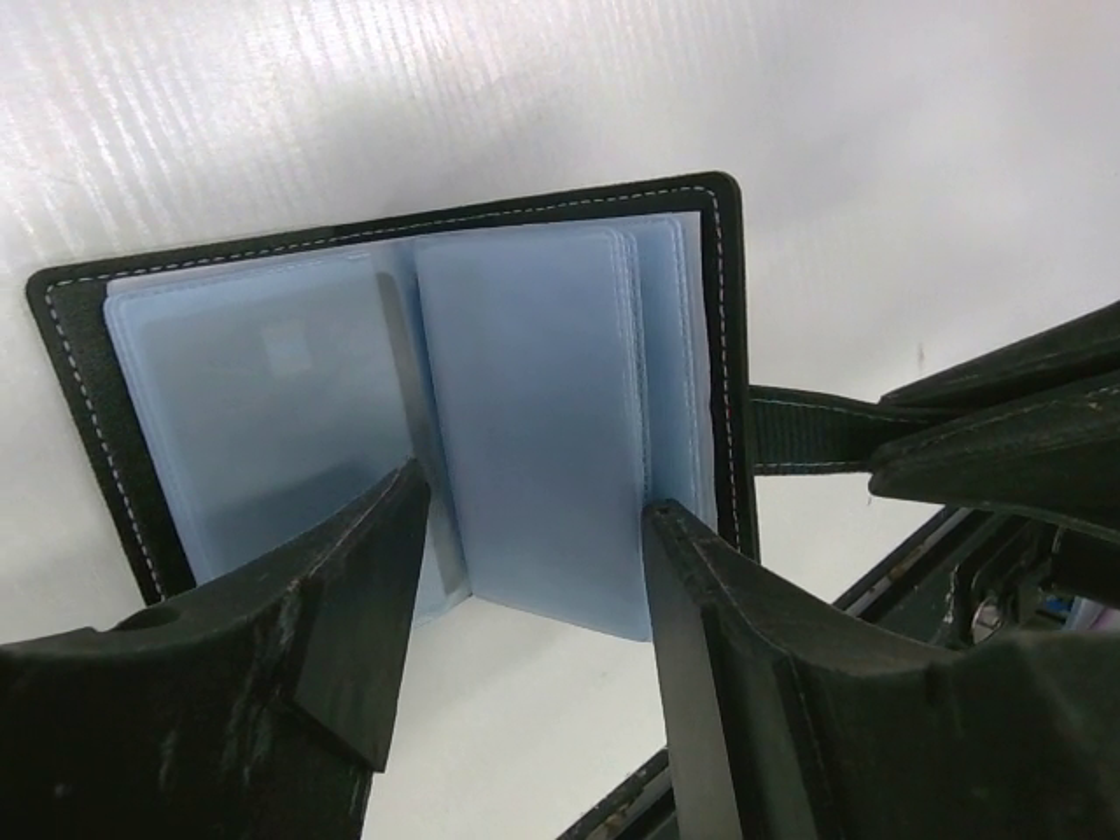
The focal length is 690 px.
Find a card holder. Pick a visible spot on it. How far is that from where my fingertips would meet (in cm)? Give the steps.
Where the fingertips would meet: at (535, 515), depth ≈ 14.9 cm
Card holder: at (557, 380), depth ≈ 14.7 cm
Ahead = object depth - fingertip depth = 14.7 - 14.9 = -0.2 cm
Right of the fingertips ≈ 0.5 cm
Down from the fingertips ≈ -2.9 cm
Straight-line distance = √(ahead² + right² + down²) = √((-0.2)² + 0.5² + (-2.9)²) = 2.9 cm
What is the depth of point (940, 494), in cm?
12.7
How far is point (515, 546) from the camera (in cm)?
17.0
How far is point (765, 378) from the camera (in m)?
0.244
